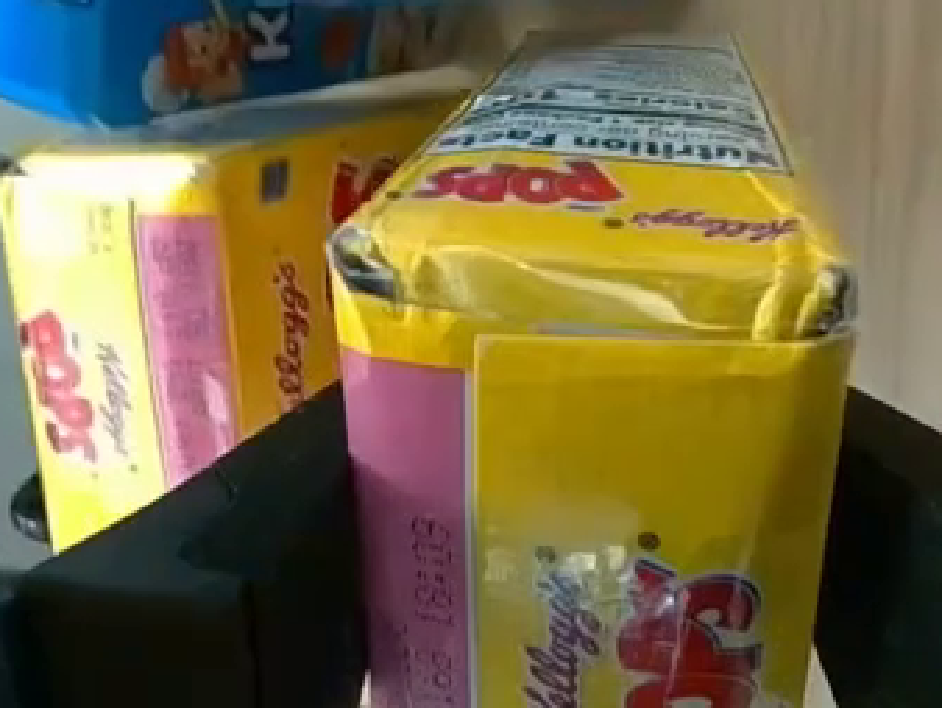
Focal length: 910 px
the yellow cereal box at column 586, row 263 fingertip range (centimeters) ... 4.5
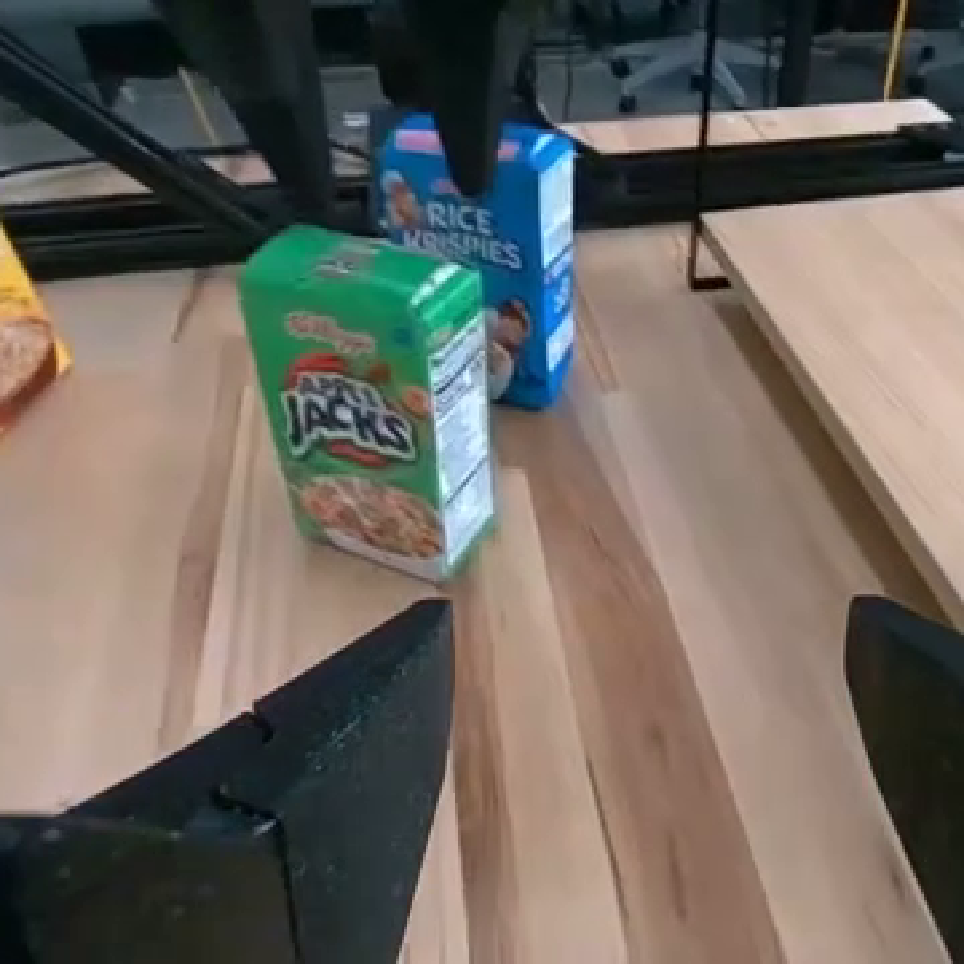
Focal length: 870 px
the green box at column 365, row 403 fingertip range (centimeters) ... 21.1
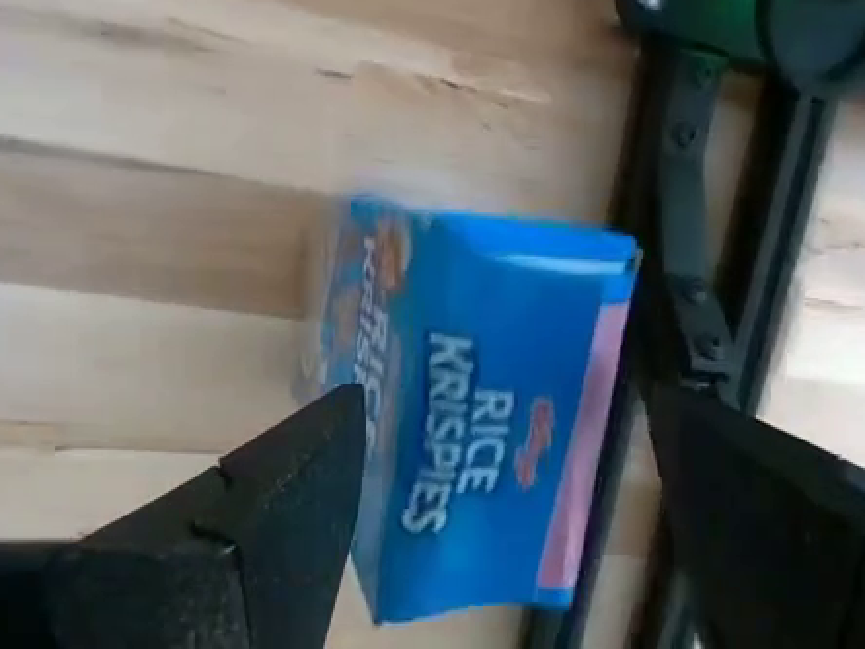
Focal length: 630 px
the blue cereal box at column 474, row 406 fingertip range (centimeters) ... 1.1
